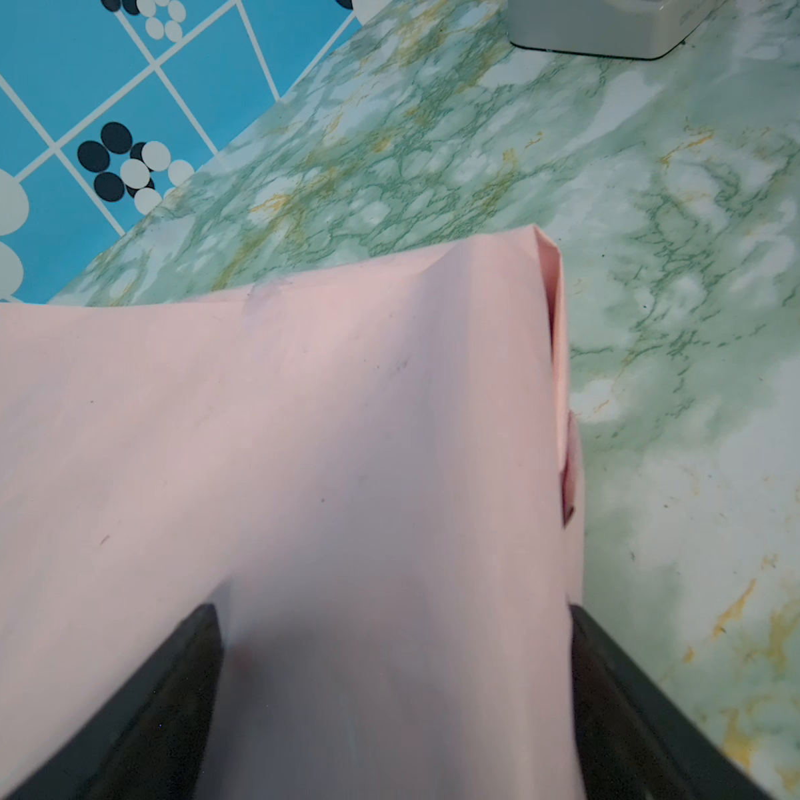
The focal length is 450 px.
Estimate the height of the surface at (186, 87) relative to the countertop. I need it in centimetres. 4.1
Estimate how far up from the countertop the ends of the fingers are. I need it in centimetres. 6.4
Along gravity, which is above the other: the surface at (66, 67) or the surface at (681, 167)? surface at (66, 67)
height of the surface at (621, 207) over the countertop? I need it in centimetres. 0.0
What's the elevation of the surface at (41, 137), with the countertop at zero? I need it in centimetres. 7.7
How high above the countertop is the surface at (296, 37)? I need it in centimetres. 1.6
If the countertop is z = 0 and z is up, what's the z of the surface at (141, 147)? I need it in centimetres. 2.9
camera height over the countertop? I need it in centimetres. 16.3
